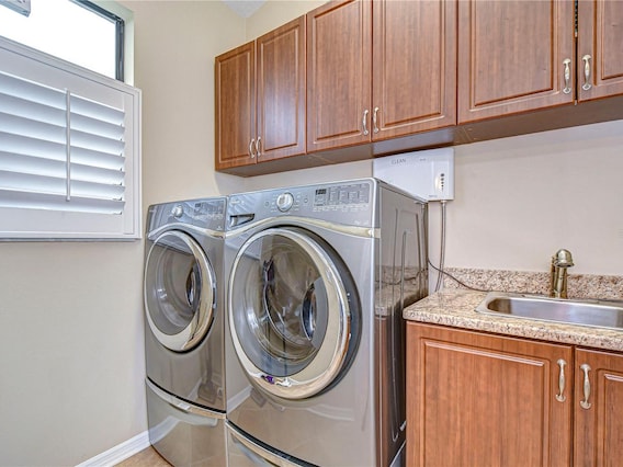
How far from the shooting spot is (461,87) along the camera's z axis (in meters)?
1.39

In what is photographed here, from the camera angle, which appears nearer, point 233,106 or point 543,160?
point 543,160

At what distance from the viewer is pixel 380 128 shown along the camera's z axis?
1.61 m

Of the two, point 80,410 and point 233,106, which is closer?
point 80,410

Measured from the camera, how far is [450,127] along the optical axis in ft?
4.74

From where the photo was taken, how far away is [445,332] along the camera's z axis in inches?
45.8

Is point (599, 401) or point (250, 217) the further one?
point (250, 217)

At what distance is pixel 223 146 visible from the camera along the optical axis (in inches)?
89.1

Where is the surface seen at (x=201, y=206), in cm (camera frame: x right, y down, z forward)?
(-53, -13, 158)

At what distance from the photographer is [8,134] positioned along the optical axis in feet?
4.47

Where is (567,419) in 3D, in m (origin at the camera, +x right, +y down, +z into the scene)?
(0.76, 0.55, 0.99)

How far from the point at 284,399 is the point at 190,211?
3.19 feet

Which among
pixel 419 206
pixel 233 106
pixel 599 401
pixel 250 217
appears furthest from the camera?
pixel 233 106

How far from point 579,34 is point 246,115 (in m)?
1.67

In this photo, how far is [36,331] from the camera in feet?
4.84

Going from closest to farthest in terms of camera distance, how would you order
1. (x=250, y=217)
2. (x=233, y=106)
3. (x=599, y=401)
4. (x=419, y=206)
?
(x=599, y=401) < (x=250, y=217) < (x=419, y=206) < (x=233, y=106)

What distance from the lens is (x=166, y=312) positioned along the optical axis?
174cm

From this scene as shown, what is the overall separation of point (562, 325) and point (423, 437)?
619 millimetres

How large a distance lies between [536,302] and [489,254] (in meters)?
0.31

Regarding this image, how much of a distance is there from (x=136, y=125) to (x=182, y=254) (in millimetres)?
783

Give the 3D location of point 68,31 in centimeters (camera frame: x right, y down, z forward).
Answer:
(-126, -105, 169)

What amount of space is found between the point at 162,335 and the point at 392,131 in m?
1.55

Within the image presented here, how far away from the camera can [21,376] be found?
4.70 feet
